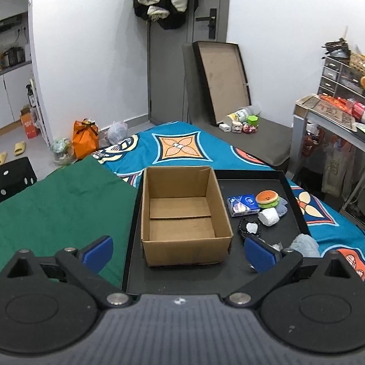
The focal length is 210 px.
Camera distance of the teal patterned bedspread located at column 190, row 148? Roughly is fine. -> 68 cm from the camera.
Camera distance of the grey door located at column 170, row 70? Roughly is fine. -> 137 cm from the camera.
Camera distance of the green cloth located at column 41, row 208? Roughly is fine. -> 47 cm from the camera.
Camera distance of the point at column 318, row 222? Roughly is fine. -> 45 cm from the camera.
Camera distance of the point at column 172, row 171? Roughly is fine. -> 45 cm from the camera.
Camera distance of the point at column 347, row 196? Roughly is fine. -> 68 cm from the camera.
